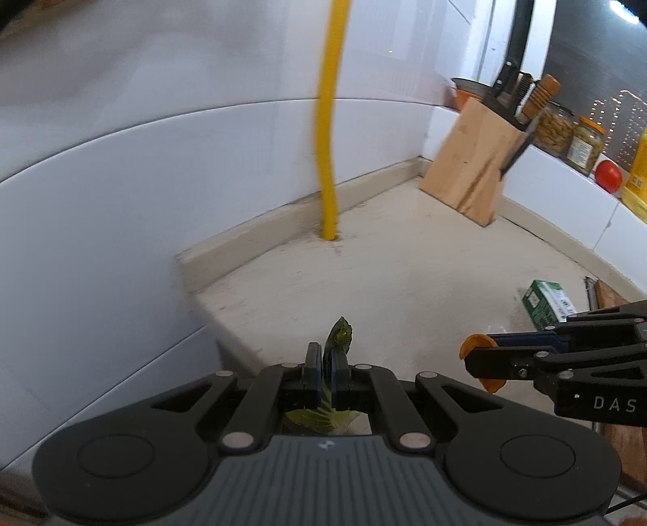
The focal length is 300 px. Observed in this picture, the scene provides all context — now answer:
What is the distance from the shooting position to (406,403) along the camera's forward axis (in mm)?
77

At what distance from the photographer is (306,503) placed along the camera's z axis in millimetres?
41

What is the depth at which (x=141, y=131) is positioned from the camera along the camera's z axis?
0.578 ft

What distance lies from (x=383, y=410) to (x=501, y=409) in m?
0.033

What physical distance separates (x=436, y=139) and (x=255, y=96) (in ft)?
1.609

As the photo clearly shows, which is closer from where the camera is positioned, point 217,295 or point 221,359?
point 217,295

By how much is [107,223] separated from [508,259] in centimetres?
52.7

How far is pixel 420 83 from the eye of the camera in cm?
45.9

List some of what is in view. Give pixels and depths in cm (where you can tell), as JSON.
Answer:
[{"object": "green vegetable leaf", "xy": [341, 333], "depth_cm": 16.7}, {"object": "yellow pipe", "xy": [326, 163], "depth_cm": 34.0}, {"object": "wooden knife block", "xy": [473, 165], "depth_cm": 46.6}, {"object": "orange peel", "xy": [475, 343], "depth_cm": 16.6}, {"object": "beige counter", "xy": [404, 276], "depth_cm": 35.5}, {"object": "tomato", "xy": [609, 175]}]

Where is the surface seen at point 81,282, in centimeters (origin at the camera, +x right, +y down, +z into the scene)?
(-20.2, 0.5, 19.0)

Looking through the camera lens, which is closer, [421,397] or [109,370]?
[421,397]

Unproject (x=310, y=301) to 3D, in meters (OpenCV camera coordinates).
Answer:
(-0.015, 0.025, 0.302)

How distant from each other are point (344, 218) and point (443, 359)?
0.824ft

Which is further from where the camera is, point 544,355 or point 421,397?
point 544,355

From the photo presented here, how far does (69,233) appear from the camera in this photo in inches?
6.48

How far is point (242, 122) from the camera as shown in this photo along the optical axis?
0.809 ft

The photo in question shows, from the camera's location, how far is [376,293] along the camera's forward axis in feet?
1.064

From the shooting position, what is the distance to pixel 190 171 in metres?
0.234
